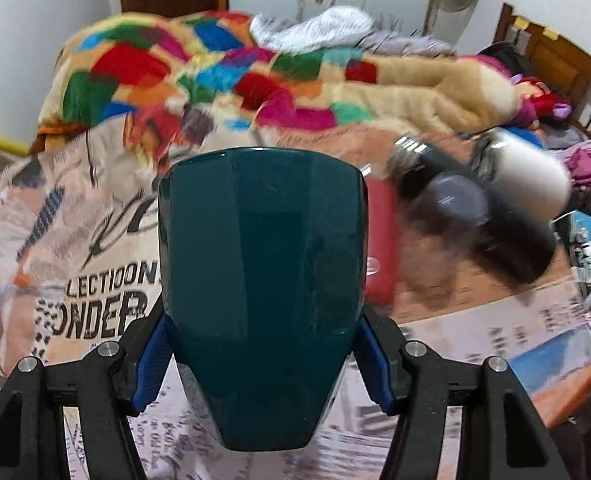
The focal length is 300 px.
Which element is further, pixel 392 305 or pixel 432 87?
pixel 432 87

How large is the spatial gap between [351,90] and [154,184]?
465 mm

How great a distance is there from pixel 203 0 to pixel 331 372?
271.9 centimetres

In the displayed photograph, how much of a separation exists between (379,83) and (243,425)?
2.409 ft

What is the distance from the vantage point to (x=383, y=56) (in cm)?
64.0

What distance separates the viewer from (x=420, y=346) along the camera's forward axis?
0.08 meters

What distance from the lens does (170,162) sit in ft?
1.27

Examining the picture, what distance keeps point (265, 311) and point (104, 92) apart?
587mm

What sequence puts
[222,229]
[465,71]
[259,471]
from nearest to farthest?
[222,229] < [259,471] < [465,71]

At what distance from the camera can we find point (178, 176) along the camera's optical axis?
0.08 metres

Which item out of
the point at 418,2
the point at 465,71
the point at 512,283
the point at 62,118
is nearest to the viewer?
the point at 512,283

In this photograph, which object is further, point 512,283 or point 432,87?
point 432,87

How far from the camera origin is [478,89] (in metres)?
0.55

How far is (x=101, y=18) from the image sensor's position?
1.49 meters

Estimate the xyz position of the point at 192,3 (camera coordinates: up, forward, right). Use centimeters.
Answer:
(194.2, 178.1, -80.1)

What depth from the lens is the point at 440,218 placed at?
0.20m

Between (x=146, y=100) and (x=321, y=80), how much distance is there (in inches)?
15.74

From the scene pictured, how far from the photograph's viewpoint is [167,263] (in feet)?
0.27

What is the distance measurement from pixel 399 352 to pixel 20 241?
0.46 m

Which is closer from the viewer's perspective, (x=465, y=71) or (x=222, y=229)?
(x=222, y=229)

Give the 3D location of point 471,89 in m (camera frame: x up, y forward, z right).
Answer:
(0.338, 0.551, 0.429)

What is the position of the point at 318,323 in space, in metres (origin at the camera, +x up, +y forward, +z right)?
(-0.023, 0.080, 0.007)

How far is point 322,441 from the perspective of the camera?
6.99 inches
